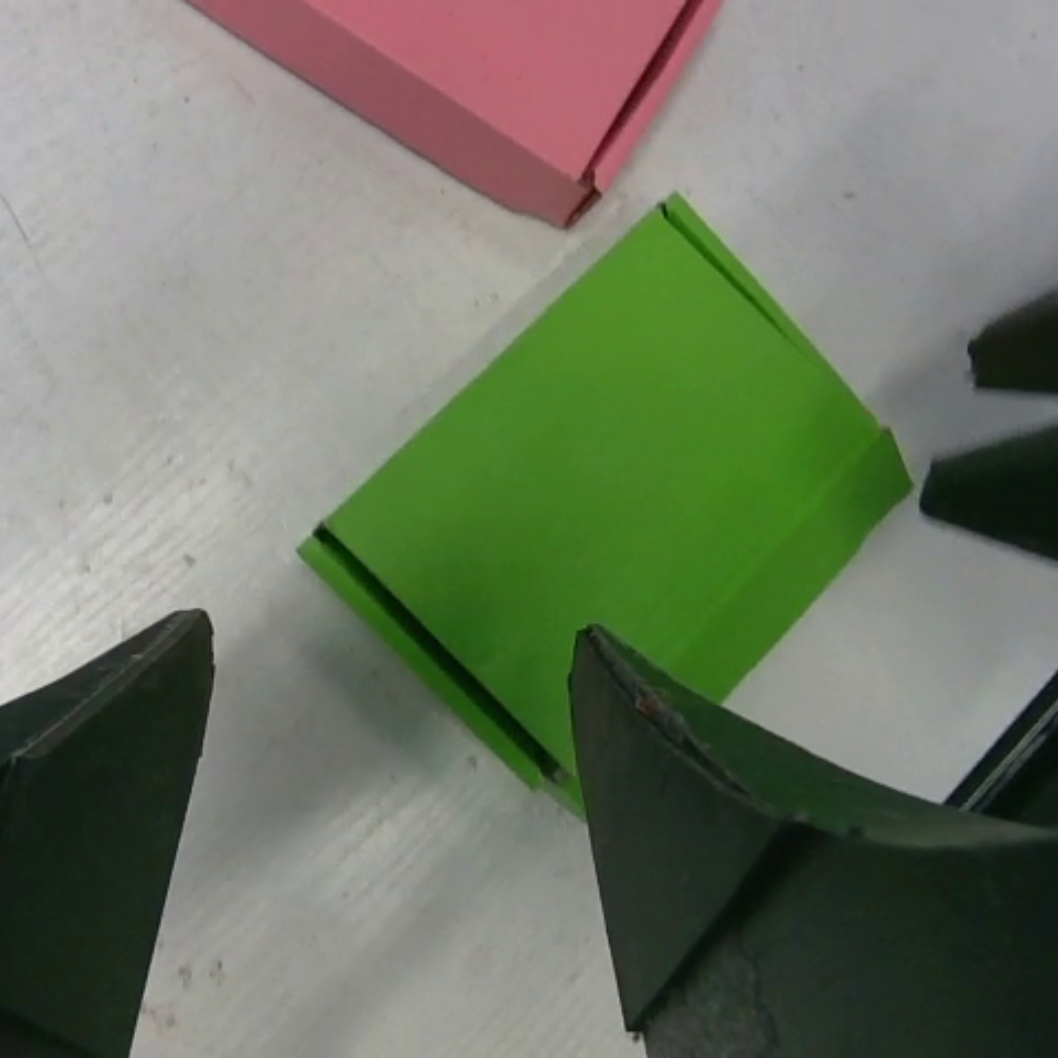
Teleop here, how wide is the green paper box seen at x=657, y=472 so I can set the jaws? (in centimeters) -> around 13.0 centimeters
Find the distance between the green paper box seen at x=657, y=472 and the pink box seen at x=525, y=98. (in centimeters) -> around 9.9 centimeters
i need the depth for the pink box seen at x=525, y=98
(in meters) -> around 0.215 meters
